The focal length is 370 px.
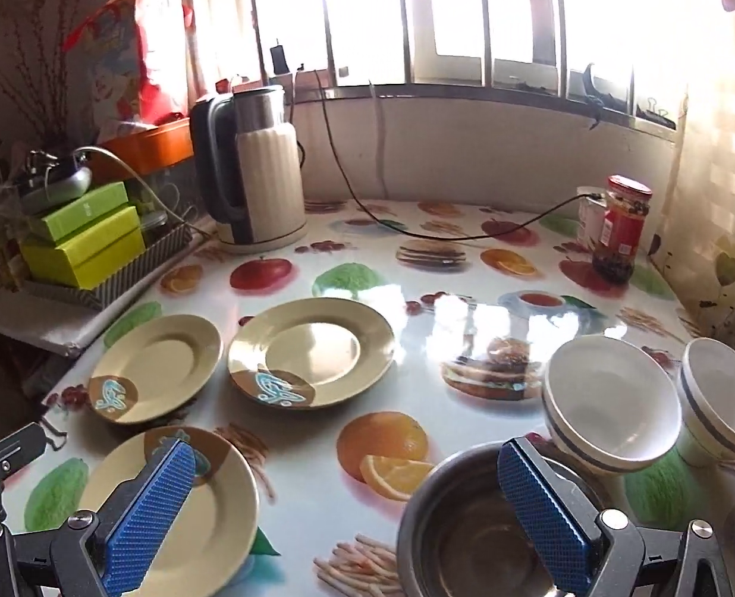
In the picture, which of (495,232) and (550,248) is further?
(495,232)

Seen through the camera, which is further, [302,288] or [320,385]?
[302,288]

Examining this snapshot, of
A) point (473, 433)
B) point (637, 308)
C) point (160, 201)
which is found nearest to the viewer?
point (473, 433)

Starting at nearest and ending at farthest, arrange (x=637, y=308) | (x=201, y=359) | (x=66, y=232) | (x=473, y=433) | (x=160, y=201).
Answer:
1. (x=473, y=433)
2. (x=201, y=359)
3. (x=637, y=308)
4. (x=66, y=232)
5. (x=160, y=201)

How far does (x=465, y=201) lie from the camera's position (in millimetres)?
662

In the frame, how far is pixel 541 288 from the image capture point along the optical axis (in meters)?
0.412

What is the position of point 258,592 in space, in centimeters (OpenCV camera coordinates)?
(-6.2, 17.0, 15.5)

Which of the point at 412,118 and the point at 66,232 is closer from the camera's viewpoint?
the point at 66,232

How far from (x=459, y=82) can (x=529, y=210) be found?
0.911ft

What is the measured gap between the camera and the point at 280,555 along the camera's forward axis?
0.580 feet

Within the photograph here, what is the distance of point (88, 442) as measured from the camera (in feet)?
0.789

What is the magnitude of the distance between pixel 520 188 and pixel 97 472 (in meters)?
0.732

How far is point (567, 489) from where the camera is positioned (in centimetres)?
7.3

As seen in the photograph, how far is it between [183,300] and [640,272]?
0.654 meters

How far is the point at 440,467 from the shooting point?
18.8cm

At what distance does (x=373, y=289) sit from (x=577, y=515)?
14.19 inches

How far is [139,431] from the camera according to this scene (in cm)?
25.5

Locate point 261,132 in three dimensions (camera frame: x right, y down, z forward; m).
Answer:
(-0.138, -0.226, 0.442)

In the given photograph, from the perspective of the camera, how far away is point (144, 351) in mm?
331

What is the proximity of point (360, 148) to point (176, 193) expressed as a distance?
1.189 feet

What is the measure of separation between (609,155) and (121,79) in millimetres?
906

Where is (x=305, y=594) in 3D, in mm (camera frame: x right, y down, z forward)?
(-33, 168, 156)

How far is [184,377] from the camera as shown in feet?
0.982
